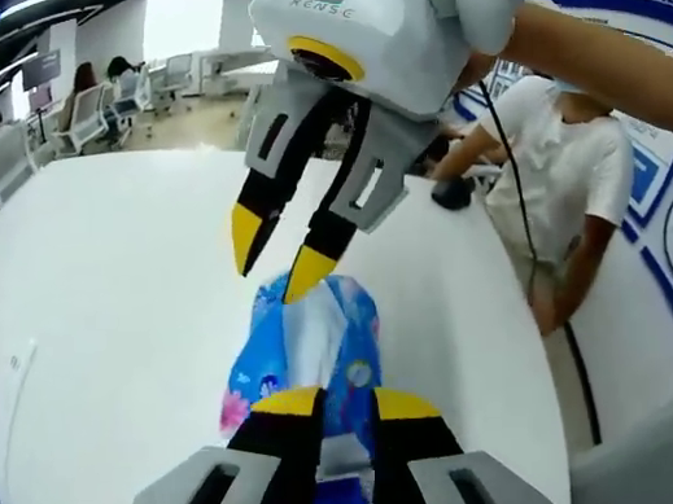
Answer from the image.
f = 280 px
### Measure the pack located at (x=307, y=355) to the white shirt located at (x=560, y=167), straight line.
~28.1 inches

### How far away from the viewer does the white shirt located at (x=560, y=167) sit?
~19.2 inches

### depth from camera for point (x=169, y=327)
~8.3 inches

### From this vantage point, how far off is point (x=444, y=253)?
~13.1 inches

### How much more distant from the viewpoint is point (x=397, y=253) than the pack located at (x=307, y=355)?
~6.6 inches

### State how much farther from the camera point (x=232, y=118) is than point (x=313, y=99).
~106.7 inches

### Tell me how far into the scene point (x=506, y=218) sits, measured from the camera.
~27.8 inches

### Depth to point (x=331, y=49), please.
~2.5 inches

